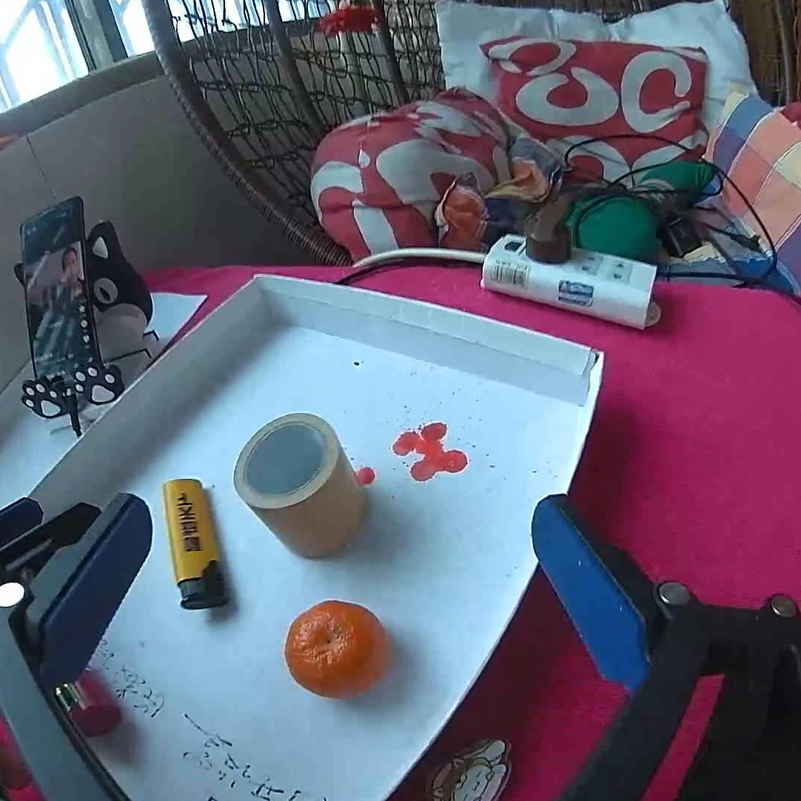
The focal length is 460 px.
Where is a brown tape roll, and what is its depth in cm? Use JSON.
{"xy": [294, 475], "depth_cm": 20.2}
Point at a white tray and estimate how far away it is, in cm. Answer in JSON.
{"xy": [220, 739], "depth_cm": 14.5}
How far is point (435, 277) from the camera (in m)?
0.357
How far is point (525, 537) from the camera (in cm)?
18.8
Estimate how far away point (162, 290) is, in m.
0.469
